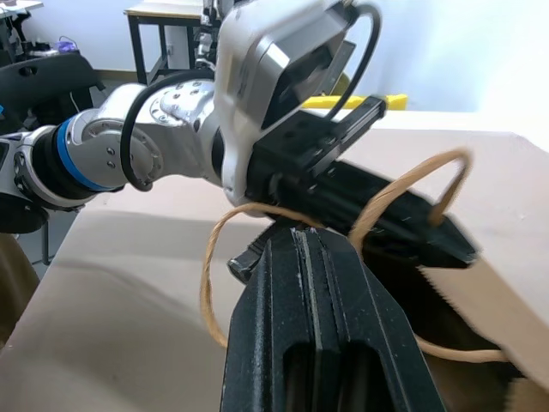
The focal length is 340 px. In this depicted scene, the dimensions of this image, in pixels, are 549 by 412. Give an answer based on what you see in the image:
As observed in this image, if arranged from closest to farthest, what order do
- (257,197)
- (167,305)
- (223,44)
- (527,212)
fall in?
(223,44)
(257,197)
(167,305)
(527,212)

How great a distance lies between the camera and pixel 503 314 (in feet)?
0.413

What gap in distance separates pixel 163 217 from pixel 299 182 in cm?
24.7

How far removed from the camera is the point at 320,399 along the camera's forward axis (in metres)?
0.061

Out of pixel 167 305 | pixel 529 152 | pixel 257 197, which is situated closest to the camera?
pixel 257 197

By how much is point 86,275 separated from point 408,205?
0.895ft

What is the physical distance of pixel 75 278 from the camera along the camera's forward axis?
28.9 cm

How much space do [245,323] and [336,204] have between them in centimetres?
8.8

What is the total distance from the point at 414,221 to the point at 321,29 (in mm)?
80

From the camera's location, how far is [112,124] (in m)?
0.207

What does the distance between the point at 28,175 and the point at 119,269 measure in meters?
0.106

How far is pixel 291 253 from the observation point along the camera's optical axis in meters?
0.076

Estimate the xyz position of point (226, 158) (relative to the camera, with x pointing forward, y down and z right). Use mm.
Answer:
(161, -23, -21)

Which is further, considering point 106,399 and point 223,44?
point 106,399

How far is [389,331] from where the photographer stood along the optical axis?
0.201 ft

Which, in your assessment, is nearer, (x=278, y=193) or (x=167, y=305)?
(x=278, y=193)

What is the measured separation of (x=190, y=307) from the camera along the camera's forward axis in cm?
26.6

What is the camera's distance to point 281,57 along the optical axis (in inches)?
4.45

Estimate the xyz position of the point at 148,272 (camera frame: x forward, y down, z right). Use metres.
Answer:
(0.295, 0.058, -0.107)

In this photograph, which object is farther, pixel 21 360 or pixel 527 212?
pixel 527 212

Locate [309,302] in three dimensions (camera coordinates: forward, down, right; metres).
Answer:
(0.064, 0.018, 0.007)

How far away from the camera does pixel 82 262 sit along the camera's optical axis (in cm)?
30.4

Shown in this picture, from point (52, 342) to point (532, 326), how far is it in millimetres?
283
